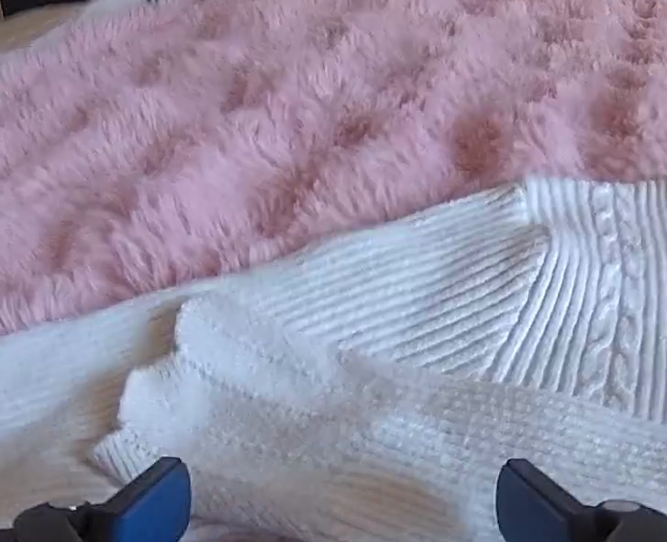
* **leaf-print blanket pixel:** No leaf-print blanket in view.
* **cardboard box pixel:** Not in this picture.
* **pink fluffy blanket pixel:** <339, 72>
